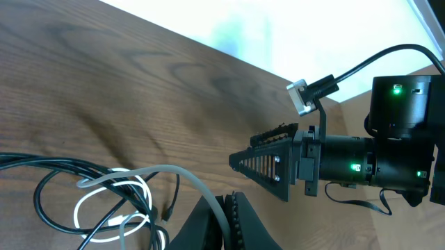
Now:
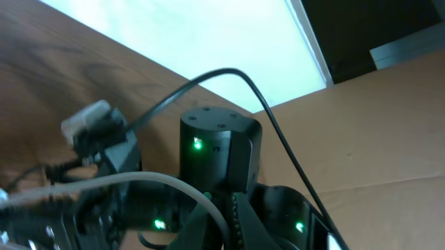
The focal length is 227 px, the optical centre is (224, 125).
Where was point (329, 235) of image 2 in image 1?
moved
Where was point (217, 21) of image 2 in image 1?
[294, 0]
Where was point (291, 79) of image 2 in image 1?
[389, 55]
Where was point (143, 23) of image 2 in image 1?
[218, 18]
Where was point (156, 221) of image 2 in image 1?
moved
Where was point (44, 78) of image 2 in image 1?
[140, 79]
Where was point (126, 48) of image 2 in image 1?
[205, 46]
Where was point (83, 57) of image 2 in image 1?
[169, 58]
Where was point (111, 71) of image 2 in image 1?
[193, 69]
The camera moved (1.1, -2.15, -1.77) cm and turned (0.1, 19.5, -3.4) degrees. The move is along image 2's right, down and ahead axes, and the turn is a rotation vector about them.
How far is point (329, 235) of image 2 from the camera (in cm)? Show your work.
Same point in image 1: it moved, so can't triangulate
Depth: about 21.7 cm
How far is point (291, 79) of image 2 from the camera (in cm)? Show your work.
Same point in image 1: (389, 55)
Lens distortion: small
Without the rotation = (389, 55) rotated by (-0.1, -19.5, 3.4) degrees = (294, 73)
Disparity in y = 73 - 79 = -6 px, too small to triangulate
Depth: about 84.4 cm
